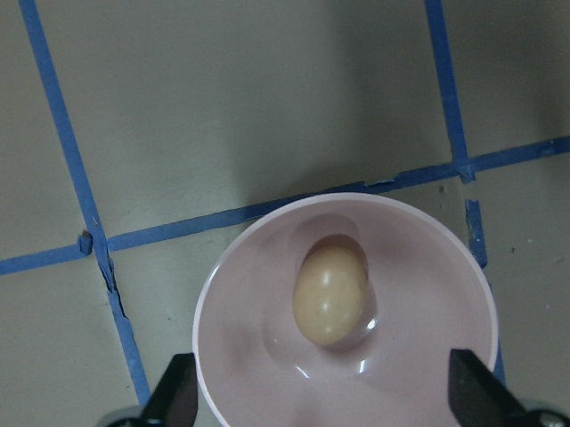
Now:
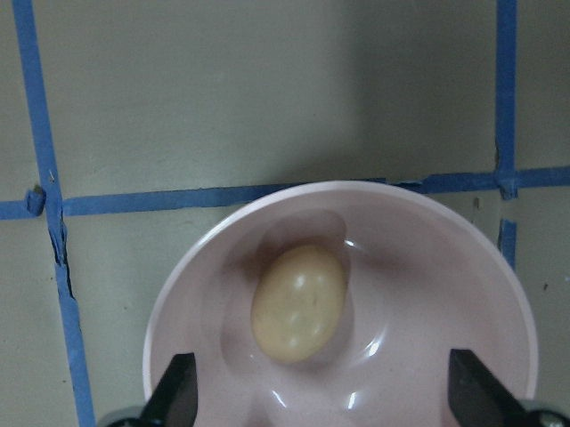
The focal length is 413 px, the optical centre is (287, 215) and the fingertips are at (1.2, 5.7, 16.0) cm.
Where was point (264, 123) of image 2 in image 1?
[258, 153]
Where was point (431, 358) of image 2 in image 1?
[423, 325]
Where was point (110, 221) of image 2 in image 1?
[147, 250]
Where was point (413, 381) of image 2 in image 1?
[411, 344]
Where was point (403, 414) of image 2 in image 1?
[406, 372]
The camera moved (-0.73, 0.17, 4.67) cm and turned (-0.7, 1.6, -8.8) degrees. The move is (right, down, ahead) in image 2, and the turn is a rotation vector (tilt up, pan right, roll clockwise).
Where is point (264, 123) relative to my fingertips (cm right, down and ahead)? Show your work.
In image 1: (258, 153)
Lens distortion: small
Corrected for the turn = (258, 153) rotated by (0.7, -1.6, 8.8) degrees = (257, 143)
Parallax in y = 143 - 123 = 20 px
Pixels from centre = 143 - 215 = -72 px
Depth = (focal length · move down - pixels from centre · move ahead) / parallax = (413 · 0.17 - (-72) · 4.67) / 20 = (70.21 - (-336.24)) / 20 = 406.45 / 20 = 20.3 cm
Right of the camera = (x - centre x) · depth / focal length = (264 - 287) · 20.3 / 413 = -1.1 cm
Down from the camera = (y - centre y) · depth / focal length = (123 - 215) · 20.3 / 413 = -4.5 cm
From the fingertips = (right, down, depth) - fingertips = (-1.1, -4.5, 20.3) - (1.2, 5.7, 16.0) = (-2.3, -10.2, 4.3) cm
Between the fingers? no
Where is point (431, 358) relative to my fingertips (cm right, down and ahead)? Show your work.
In image 1: (423, 325)
Lens distortion: small
Corrected for the turn = (423, 325) rotated by (0.7, -1.6, 8.8) degrees = (392, 337)
Parallax in x = 392 - 431 = -39 px
Pixels from centre = 392 - 287 = 105 px
Depth = (focal length · move right - pixels from centre · move ahead) / parallax = (413 · (-0.73) - 105 · 4.67) / (-39) = (-301.49 - 490.35) / (-39) = -791.84 / (-39) = 20.3 cm
Right of the camera = (x - centre x) · depth / focal length = (431 - 287) · 20.3 / 413 = 7.1 cm
Down from the camera = (y - centre y) · depth / focal length = (358 - 215) · 20.3 / 413 = 7.0 cm
From the fingertips = (right, down, depth) - fingertips = (7.1, 7.0, 20.3) - (1.2, 5.7, 16.0) = (5.9, 1.3, 4.3) cm
Between the fingers? no
